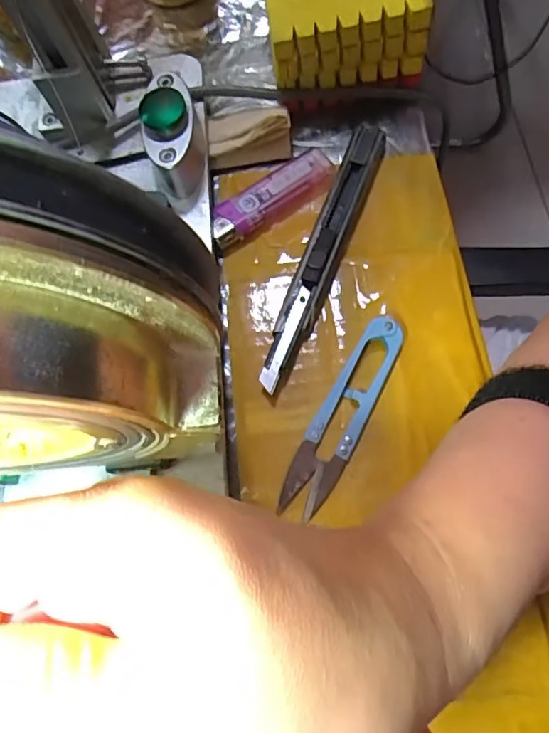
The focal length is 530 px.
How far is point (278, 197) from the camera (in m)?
0.28
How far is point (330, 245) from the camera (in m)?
0.27
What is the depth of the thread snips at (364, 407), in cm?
24.9
